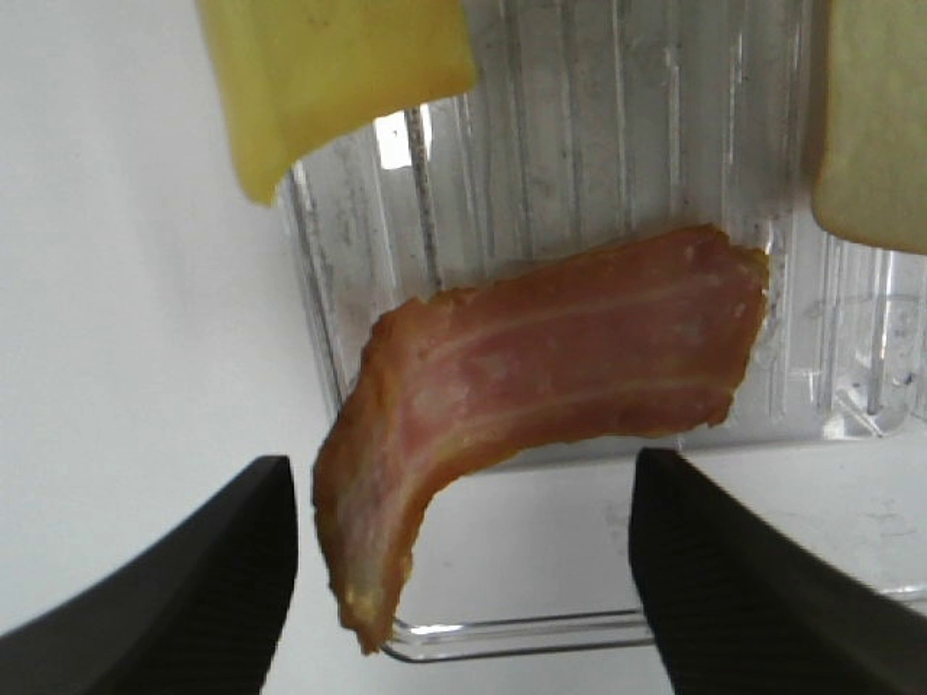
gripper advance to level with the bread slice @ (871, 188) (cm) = 3
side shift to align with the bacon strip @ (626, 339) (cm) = right: 4
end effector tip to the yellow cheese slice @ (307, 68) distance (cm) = 7
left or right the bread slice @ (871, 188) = right
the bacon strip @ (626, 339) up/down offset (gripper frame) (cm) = up: 1
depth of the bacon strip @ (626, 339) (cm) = 16
